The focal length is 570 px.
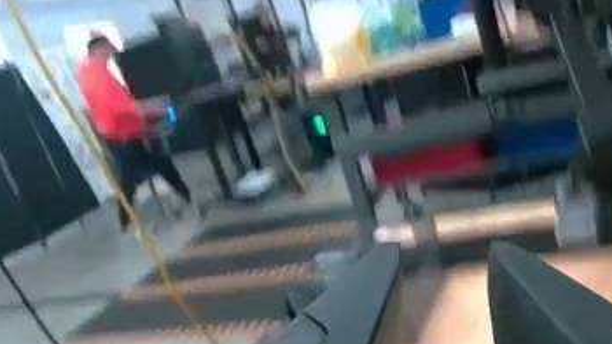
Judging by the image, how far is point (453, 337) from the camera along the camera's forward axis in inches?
23.46

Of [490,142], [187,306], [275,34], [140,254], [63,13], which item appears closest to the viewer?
[490,142]

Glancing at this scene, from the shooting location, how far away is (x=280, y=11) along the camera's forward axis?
5.418 metres

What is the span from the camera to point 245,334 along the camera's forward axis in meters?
2.657

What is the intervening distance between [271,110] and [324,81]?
8.367 ft

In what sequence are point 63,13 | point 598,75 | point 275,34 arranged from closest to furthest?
point 598,75 < point 275,34 < point 63,13

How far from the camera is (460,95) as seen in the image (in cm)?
249.6

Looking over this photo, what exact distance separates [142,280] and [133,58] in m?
1.736

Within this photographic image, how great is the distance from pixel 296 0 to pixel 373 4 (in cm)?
308.4

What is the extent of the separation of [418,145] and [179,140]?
2872mm

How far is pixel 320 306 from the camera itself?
78mm

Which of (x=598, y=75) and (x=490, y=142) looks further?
(x=490, y=142)

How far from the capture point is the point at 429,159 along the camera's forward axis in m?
2.524

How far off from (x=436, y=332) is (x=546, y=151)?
6.209ft

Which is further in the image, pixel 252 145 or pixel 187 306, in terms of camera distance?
pixel 252 145

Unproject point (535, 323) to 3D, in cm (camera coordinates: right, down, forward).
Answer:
(3.2, 2.1, 7.5)

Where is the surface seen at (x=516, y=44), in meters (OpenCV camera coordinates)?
(0.475, -0.288, 1.222)

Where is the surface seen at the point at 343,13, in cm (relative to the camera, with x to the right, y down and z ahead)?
(16.8, -68.0, 243.2)

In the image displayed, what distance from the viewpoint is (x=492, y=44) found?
1.223 meters

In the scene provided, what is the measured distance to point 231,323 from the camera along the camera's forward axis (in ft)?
9.216

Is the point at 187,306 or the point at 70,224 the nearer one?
the point at 187,306

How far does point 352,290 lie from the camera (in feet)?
0.271

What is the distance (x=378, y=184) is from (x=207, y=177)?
3023 mm
